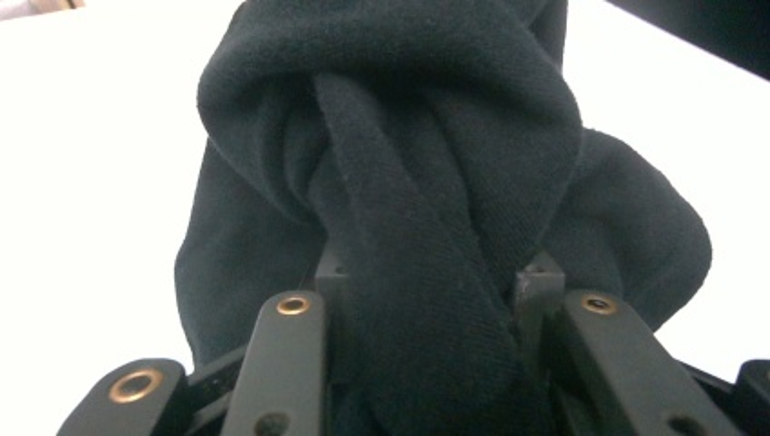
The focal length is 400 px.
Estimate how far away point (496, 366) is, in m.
0.063
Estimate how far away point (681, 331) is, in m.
0.183
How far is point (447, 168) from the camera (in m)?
0.077
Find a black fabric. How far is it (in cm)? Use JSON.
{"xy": [402, 148], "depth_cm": 7.8}
